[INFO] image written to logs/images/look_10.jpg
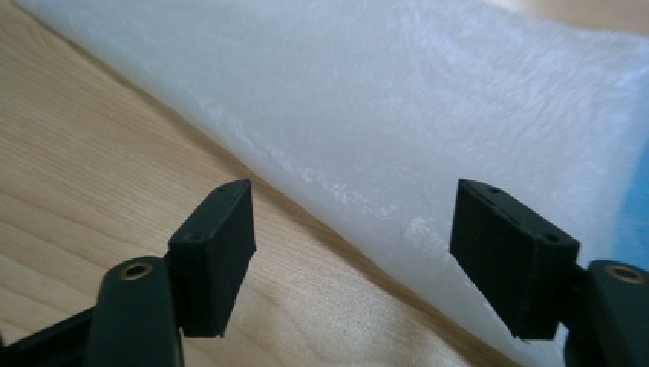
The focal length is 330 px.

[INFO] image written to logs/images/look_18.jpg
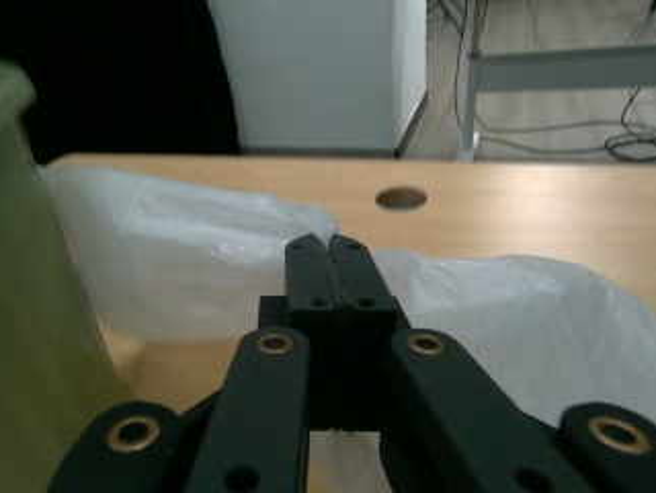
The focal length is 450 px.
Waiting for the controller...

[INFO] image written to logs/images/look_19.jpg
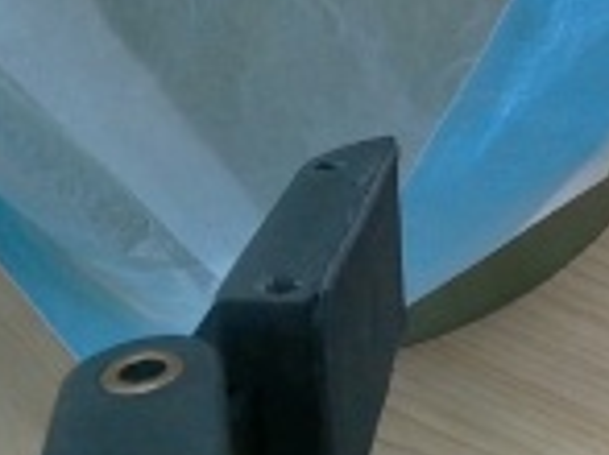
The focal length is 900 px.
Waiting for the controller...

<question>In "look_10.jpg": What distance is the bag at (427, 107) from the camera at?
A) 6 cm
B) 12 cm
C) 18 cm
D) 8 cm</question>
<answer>C</answer>
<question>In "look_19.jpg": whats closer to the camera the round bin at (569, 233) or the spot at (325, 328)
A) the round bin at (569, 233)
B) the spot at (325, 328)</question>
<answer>B</answer>
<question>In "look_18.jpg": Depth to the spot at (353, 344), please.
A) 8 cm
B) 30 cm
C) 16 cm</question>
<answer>A</answer>
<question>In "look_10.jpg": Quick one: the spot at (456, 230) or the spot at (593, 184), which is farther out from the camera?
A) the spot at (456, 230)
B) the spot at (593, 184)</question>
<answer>B</answer>
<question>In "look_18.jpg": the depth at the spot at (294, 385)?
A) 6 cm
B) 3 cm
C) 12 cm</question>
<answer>A</answer>
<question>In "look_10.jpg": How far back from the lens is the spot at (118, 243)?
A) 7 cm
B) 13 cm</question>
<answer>B</answer>
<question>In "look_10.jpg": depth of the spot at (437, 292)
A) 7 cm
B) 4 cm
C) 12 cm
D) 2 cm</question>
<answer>C</answer>
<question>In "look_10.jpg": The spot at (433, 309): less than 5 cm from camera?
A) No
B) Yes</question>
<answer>A</answer>
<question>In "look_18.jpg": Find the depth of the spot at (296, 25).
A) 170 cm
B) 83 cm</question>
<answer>A</answer>
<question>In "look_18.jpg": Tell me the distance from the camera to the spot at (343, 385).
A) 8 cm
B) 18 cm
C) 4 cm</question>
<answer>A</answer>
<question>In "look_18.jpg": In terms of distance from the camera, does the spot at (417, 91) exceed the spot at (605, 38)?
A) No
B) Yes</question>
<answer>A</answer>
